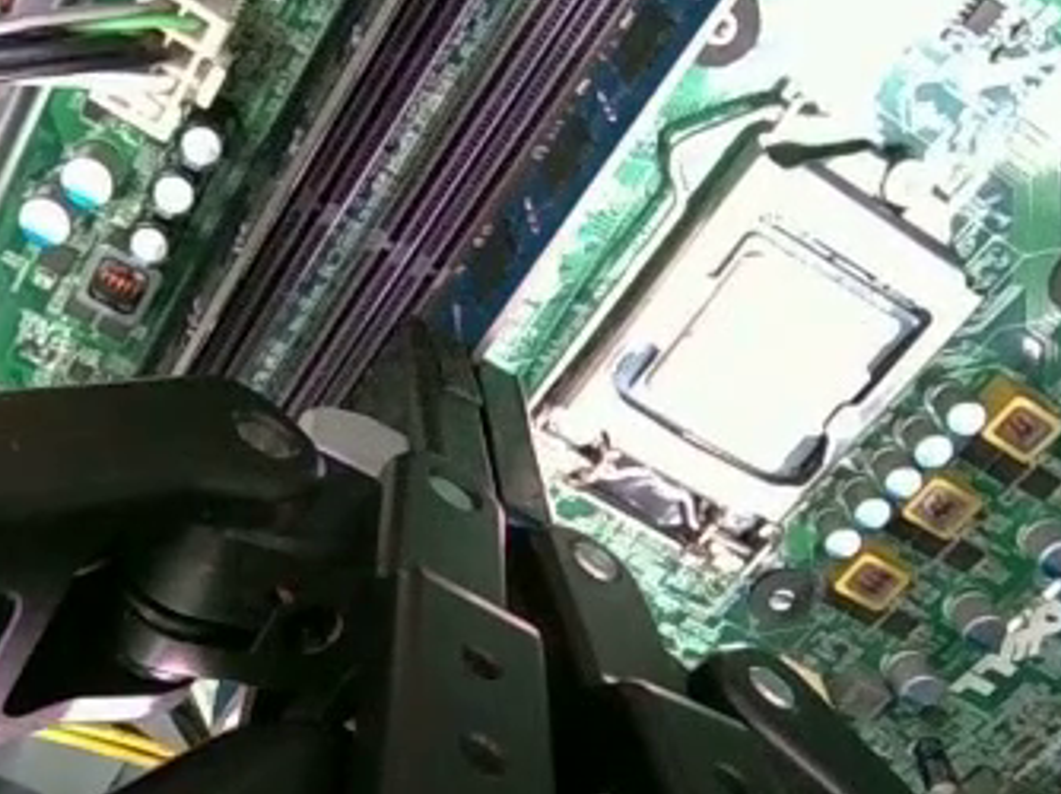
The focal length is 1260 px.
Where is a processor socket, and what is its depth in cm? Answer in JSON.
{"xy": [786, 309], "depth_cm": 20.0}
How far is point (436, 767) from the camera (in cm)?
7.9
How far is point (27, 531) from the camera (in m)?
0.092
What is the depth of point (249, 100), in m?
0.187
